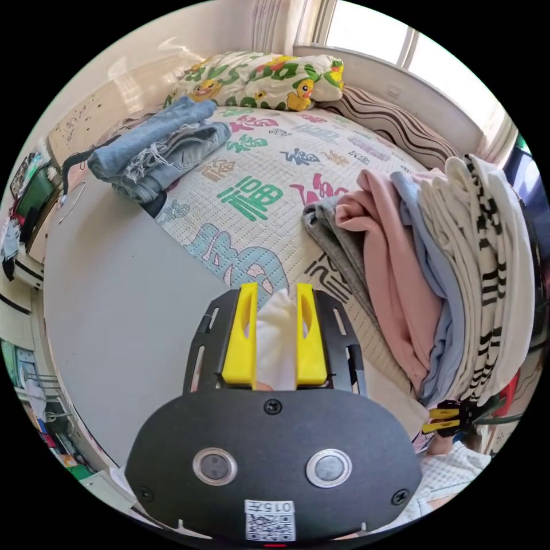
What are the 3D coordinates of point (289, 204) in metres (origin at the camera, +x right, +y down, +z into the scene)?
(0.025, -0.146, 0.293)

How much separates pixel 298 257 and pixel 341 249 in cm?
7.1

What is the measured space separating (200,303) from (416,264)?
1.043ft

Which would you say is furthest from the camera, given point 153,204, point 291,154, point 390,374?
point 291,154

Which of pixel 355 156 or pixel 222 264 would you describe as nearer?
pixel 222 264

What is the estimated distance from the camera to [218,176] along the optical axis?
0.31 metres

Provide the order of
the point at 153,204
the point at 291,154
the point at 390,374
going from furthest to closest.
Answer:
the point at 291,154 → the point at 153,204 → the point at 390,374

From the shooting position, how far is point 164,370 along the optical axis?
0.17 metres

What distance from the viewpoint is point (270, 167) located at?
0.33 metres

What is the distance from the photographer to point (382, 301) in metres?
0.21

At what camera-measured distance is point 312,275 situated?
0.809 ft

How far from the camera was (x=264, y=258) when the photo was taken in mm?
250

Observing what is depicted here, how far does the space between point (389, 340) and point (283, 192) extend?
33.9 centimetres

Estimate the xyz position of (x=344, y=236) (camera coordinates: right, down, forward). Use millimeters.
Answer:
(103, -65, 226)

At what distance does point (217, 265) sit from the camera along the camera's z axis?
9.40 inches

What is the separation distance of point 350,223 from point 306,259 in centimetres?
8.8

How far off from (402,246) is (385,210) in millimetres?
53

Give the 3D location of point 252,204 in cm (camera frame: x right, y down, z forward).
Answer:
(-4.5, -14.6, 28.8)

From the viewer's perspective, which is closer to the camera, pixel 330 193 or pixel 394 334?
pixel 394 334

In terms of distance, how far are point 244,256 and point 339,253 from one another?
0.15 m

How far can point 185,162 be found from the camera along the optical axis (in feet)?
0.92

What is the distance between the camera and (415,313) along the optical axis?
0.18m

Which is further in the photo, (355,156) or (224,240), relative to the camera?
(355,156)
